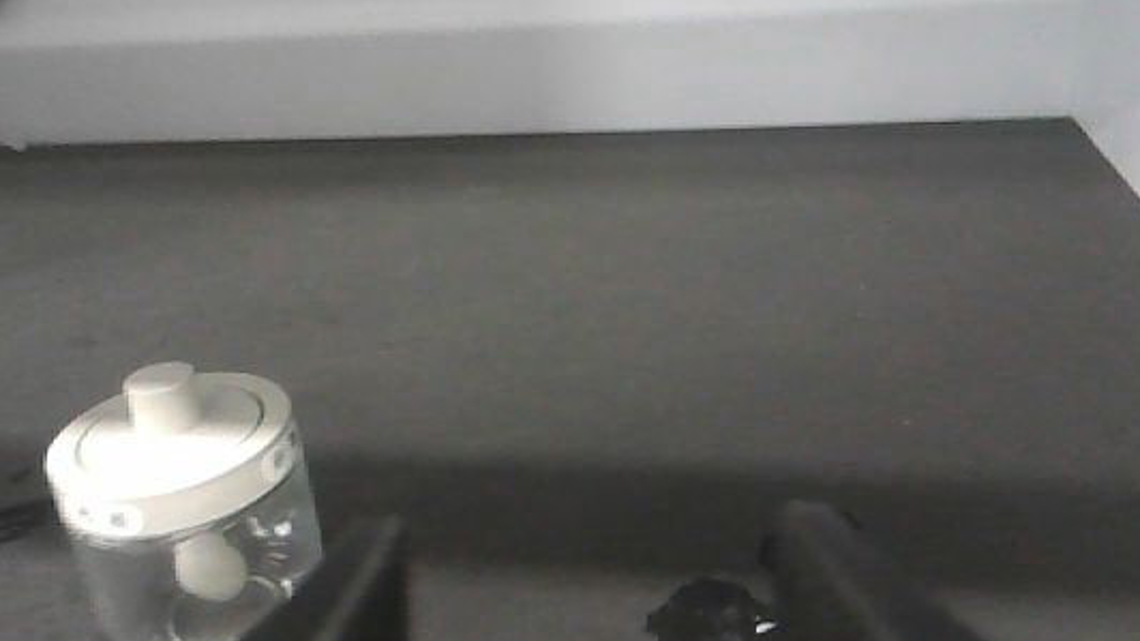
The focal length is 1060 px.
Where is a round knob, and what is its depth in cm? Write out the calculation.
Position in the image: (161, 391)
Opposite edges: (156, 366), (169, 433)
Apparent span = √((169 - 156)² + (433 - 366)²) = 68 px
Actual span ≈ 2.5 cm
Depth = focal length × actual span / apparent span = 1060 × 2.5 / 68 = 39.0 cm
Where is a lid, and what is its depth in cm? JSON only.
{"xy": [185, 449], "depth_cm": 35.7}
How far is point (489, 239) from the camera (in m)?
0.734
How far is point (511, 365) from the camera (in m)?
0.567
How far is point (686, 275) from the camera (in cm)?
65.3
